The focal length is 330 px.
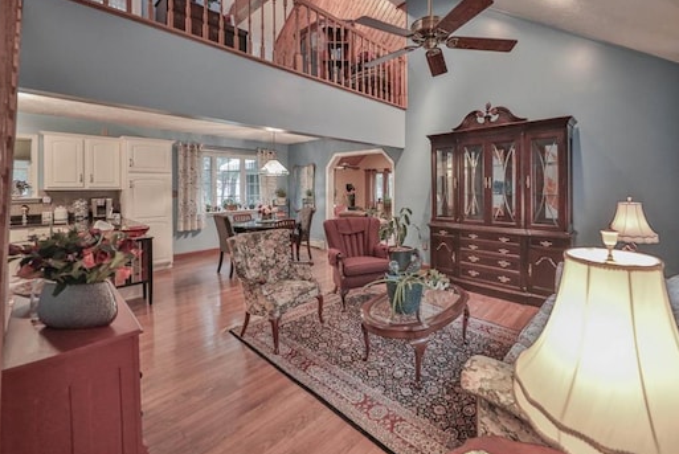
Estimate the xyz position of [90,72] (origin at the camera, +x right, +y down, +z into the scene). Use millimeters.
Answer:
(-1717, -1084, 2368)

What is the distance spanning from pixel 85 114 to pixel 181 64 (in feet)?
10.7

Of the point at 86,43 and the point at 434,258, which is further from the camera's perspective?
the point at 434,258

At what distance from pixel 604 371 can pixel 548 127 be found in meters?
3.65

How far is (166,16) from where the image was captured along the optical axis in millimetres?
2893

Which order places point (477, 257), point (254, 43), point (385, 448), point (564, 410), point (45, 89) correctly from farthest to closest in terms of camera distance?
point (254, 43), point (477, 257), point (45, 89), point (385, 448), point (564, 410)

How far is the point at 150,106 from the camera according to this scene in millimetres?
2646

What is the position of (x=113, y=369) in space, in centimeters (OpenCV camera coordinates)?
(-94, 59, 150)

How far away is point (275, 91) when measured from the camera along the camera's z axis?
3.37 meters

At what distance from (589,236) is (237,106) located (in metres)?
4.11

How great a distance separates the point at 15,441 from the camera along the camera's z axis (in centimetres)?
132

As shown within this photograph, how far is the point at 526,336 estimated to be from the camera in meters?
2.06

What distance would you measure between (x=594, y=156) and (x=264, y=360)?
4.07 metres

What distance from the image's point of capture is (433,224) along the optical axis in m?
4.61

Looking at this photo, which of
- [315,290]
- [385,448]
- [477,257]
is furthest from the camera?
[477,257]

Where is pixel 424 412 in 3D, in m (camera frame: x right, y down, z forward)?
(0.54, 1.15, 2.12)

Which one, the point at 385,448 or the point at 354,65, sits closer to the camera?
the point at 385,448

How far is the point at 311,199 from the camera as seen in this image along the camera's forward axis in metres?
7.57

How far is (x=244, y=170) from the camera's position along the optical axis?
751cm

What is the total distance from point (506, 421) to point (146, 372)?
247cm

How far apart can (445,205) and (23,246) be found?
13.7ft

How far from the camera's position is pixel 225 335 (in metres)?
3.27

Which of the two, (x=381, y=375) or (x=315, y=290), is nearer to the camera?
(x=381, y=375)
